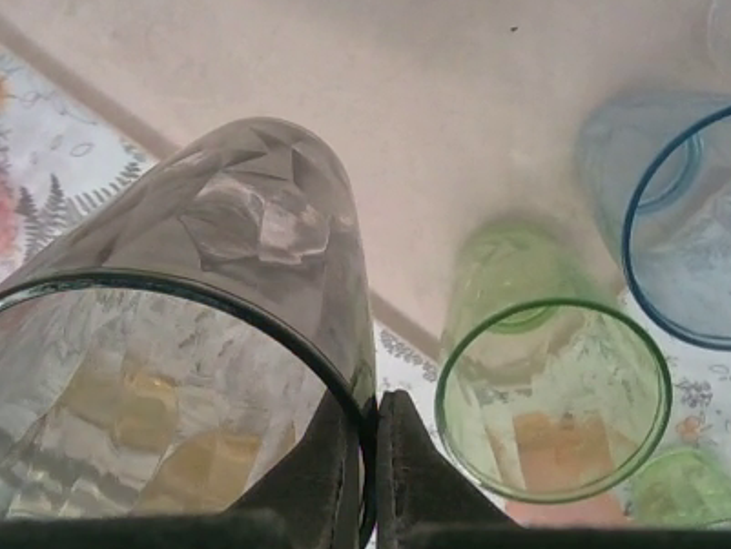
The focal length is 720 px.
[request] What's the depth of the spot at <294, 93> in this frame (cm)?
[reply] about 36.0 cm
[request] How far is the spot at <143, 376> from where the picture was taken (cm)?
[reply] about 18.3 cm
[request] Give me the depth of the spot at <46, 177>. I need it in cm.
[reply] about 38.7 cm
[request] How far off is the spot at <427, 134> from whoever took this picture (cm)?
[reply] about 36.1 cm
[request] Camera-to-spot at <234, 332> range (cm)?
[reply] about 18.9 cm
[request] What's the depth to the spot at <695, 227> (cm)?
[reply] about 35.0 cm
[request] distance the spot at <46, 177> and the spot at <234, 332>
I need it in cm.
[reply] about 24.9 cm
